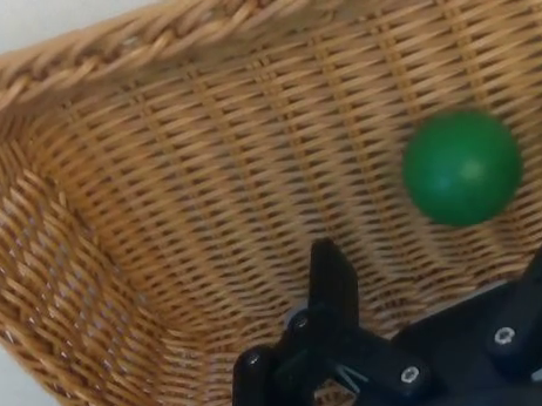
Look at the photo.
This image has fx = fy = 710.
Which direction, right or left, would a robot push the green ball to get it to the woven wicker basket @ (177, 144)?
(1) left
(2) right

(1)

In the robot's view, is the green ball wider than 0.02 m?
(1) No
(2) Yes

(2)

